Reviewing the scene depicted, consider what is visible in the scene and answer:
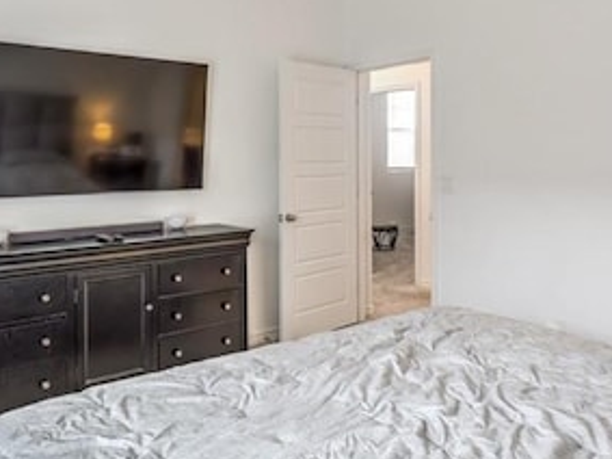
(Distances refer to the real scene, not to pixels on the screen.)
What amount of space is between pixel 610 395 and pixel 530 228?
2125 millimetres

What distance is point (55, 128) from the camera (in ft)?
11.8

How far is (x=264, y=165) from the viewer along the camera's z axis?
15.1 feet

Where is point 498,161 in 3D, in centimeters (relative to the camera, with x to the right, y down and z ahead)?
(123, -43, 380)

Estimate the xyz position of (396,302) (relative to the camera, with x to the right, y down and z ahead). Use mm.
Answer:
(875, 670, 5797)

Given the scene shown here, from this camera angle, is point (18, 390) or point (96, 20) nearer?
point (18, 390)

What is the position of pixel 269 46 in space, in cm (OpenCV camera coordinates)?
(-25, -135, 457)

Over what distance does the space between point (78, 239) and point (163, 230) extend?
523 millimetres

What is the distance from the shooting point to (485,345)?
2.11m

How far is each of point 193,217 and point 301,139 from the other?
945mm

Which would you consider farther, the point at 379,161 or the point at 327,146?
the point at 379,161

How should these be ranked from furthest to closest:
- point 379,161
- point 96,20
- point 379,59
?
point 379,161
point 379,59
point 96,20

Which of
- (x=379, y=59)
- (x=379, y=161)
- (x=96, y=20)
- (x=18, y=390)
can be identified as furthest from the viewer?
(x=379, y=161)

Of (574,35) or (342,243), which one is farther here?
(342,243)

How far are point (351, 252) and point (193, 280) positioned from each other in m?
1.55

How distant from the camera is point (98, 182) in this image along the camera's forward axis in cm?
379

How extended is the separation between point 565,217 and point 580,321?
597 mm

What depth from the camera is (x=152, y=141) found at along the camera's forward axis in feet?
13.1

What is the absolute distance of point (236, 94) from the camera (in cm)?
445

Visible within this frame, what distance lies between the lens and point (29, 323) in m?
3.20

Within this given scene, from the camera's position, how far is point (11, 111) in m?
3.45

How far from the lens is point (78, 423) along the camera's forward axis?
161 centimetres

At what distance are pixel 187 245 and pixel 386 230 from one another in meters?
4.86
